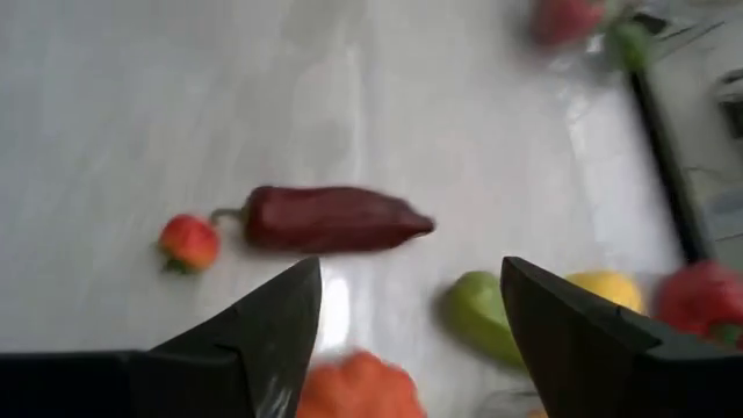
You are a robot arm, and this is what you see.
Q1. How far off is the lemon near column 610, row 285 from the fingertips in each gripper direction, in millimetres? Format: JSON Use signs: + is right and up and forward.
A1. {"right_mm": 164, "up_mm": -92, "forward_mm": 145}

